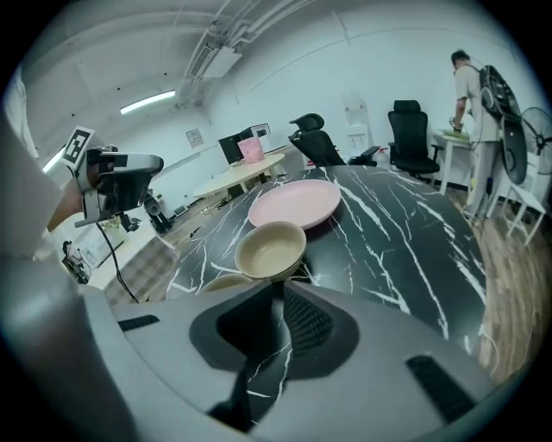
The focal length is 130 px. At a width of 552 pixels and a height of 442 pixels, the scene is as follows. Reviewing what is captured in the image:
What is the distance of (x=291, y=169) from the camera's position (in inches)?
111.45

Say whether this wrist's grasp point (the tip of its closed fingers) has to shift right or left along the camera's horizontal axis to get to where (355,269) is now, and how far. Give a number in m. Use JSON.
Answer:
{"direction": "right", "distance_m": 0.123}

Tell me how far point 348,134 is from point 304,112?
852 millimetres

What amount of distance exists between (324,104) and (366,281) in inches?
90.20

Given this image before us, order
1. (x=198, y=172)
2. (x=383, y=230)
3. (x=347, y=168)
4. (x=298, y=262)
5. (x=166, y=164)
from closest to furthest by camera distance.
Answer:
1. (x=298, y=262)
2. (x=383, y=230)
3. (x=347, y=168)
4. (x=166, y=164)
5. (x=198, y=172)

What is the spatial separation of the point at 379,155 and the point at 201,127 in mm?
4883

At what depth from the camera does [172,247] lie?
0.52 meters

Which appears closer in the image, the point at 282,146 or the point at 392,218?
the point at 392,218

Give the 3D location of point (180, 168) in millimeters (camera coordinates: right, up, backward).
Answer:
(-3074, 1586, -3439)

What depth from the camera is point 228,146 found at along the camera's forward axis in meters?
2.03

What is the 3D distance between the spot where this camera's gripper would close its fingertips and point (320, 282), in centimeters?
10.6

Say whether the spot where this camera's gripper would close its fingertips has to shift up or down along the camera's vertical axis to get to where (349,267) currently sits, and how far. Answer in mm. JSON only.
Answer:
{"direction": "down", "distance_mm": 21}

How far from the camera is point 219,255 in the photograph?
298mm

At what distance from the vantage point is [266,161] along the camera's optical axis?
117.0cm

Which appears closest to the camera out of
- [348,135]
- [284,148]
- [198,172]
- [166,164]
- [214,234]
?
[214,234]

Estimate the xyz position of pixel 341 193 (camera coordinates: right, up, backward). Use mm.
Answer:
(185, 72, -352)

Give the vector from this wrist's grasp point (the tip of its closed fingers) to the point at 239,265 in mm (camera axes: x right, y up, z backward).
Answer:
(-52, -19, -84)

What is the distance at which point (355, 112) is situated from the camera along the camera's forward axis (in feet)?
4.09

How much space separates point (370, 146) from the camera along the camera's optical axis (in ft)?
4.58

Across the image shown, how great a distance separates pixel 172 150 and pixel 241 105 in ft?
8.38

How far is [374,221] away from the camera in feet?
0.75

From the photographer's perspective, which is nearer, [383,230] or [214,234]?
[383,230]

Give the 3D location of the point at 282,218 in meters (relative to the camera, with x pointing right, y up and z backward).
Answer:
(0.012, 0.000, -0.331)

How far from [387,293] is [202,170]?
4970 mm

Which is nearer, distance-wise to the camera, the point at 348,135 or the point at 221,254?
the point at 221,254

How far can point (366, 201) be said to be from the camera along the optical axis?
0.29 meters

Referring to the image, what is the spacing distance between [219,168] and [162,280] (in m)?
4.58
